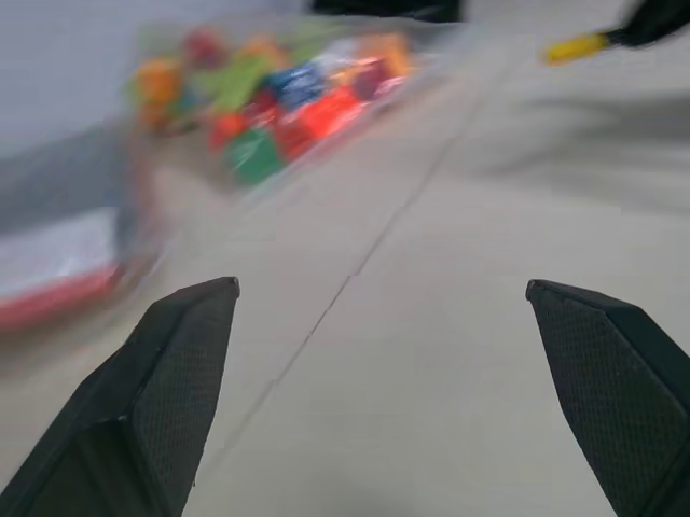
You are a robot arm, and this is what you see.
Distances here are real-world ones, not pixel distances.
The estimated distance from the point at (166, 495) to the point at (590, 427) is 73 millimeters.
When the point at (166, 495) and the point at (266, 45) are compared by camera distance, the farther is the point at (266, 45).
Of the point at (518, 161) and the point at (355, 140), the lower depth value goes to the point at (518, 161).
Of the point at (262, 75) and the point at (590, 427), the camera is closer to the point at (590, 427).
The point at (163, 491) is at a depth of 62 millimeters.
